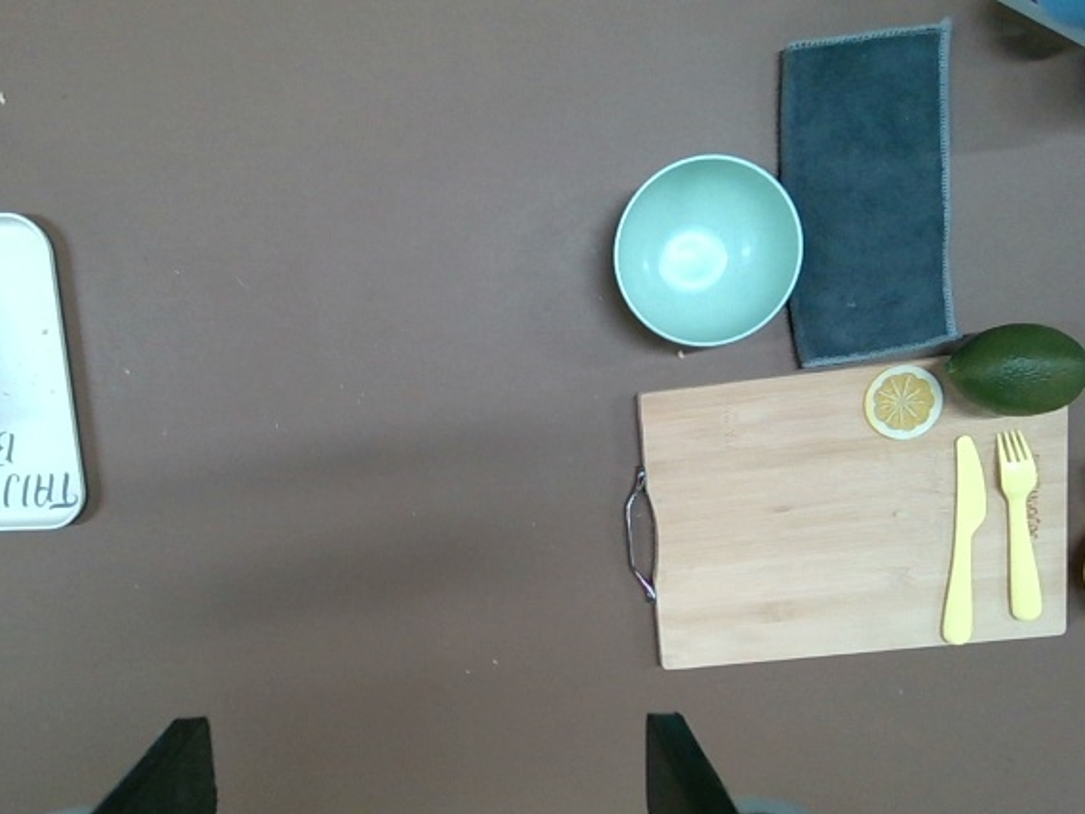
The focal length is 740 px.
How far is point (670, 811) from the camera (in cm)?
12.9
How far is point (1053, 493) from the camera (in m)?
0.578
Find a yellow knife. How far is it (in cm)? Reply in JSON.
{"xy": [973, 495], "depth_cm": 58.0}
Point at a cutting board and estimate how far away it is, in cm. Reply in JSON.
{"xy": [804, 541], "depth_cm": 59.6}
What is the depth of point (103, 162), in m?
0.587
